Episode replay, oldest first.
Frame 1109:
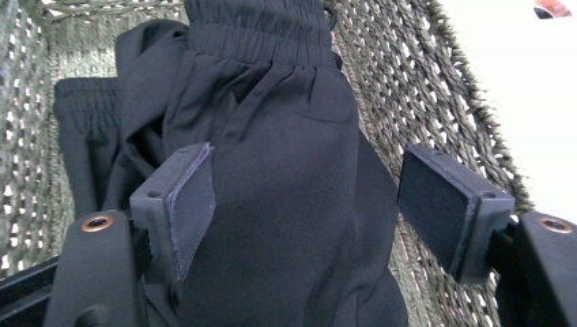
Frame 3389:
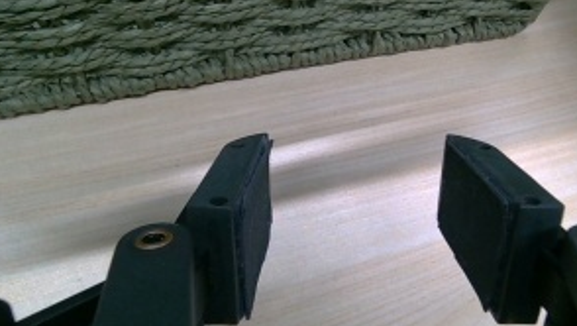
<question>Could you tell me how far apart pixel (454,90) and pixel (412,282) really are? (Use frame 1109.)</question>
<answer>142 mm.</answer>
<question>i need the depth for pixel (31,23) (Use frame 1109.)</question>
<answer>227 mm.</answer>
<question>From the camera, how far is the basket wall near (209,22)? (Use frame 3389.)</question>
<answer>146 mm.</answer>
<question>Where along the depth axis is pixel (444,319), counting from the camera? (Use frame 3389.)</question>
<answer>131 mm.</answer>
